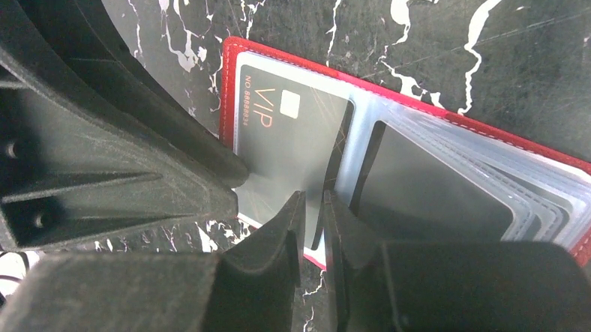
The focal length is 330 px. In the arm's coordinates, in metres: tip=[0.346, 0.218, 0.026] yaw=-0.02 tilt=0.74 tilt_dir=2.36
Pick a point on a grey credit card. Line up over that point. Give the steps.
Grey credit card: pixel (295, 118)
Going straight down, the gripper lands at: (306, 190)
Gap right in the picture ≈ -0.007 m
Gap up in the picture ≈ 0.034 m
Picture right, in the arm's axes = (cos(yaw), sin(yaw)) = (cos(-0.02), sin(-0.02)) = (1.000, -0.020)
Picture up, in the arm's axes = (-sin(yaw), cos(yaw)) = (0.020, 1.000)
Move = gap right * picture right + gap up * picture up = -0.007 * (1.000, -0.020) + 0.034 * (0.020, 1.000) = (-0.006, 0.034) m
New position = tip + move = (0.346, 0.218) + (-0.006, 0.034) = (0.340, 0.252) m
Distance to move = sqrt((-0.006)^2 + 0.034^2) = 0.035 m
Lined up before the move (within 0.02 m)? 0.035 >= 0.02, so no
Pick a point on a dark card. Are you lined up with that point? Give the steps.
Dark card: pixel (418, 202)
Going straight down, the gripper lands at: (306, 190)
Gap right in the picture ≈ 0.051 m
Gap up in the picture ≈ 0.008 m, after correcting for the viewing angle (in raw pixels, the point is below the landing spot)
Picture right, in the arm's axes = (cos(yaw), sin(yaw)) = (cos(-0.02), sin(-0.02)) = (1.000, -0.020)
Picture up, in the arm's axes = (-sin(yaw), cos(yaw)) = (0.020, 1.000)
Move = gap right * picture right + gap up * picture up = 0.051 * (1.000, -0.020) + 0.008 * (0.020, 1.000) = (0.051, 0.007) m
New position = tip + move = (0.346, 0.218) + (0.051, 0.007) = (0.397, 0.225) m
Distance to move = sqrt(0.051^2 + 0.007^2) = 0.051 m
Lined up (within 0.02 m)? 0.051 >= 0.02, so no
